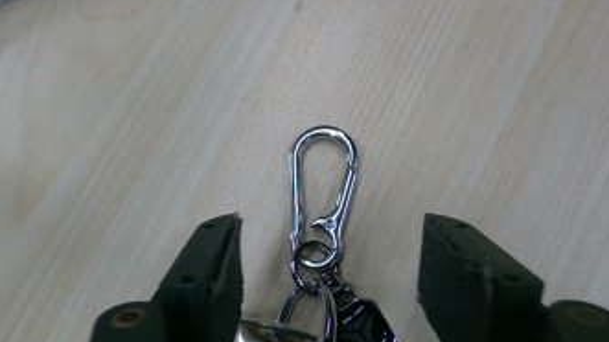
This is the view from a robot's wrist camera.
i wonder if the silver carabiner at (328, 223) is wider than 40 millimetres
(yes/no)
no

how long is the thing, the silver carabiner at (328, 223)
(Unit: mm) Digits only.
45

